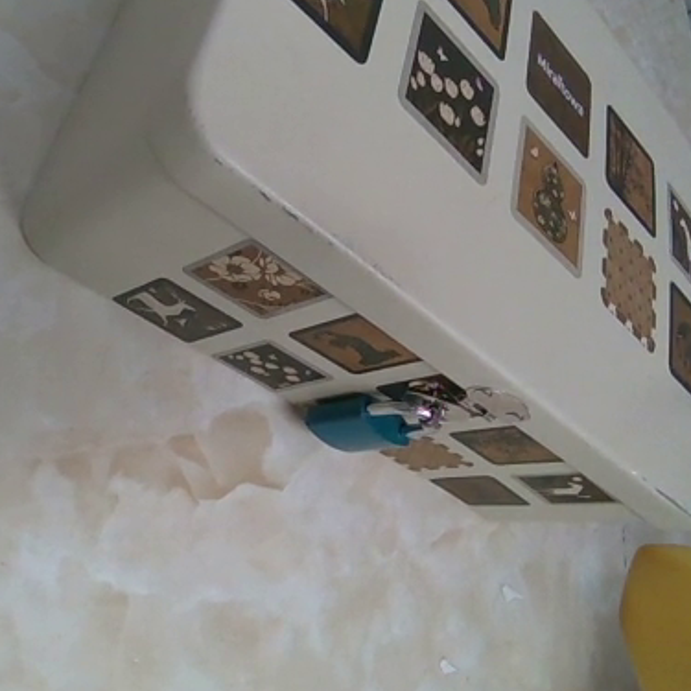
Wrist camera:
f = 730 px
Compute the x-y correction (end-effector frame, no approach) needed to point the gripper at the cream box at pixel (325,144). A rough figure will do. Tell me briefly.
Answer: Just 1 cm to the right and 4 cm up.
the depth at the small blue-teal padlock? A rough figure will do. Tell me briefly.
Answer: That's 22 cm.
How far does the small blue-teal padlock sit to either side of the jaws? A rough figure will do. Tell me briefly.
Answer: About 3 cm to the right, I think.
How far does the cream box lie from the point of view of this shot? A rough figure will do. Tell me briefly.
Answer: The cream box sits about 16 cm away.
